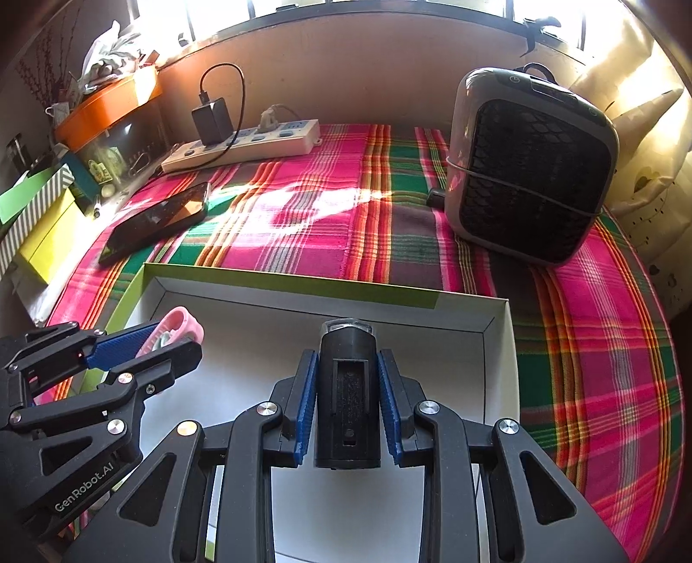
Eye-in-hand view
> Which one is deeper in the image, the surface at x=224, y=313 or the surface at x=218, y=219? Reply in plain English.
Of the surface at x=218, y=219 and the surface at x=224, y=313, the one with the larger depth is the surface at x=218, y=219.
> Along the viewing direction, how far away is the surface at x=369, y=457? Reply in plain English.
The range from the camera to the surface at x=369, y=457 is 3.5 in.
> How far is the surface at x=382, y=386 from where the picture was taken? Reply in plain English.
From the look of it, the surface at x=382, y=386 is 3.8 in from the camera.
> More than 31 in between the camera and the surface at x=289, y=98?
no
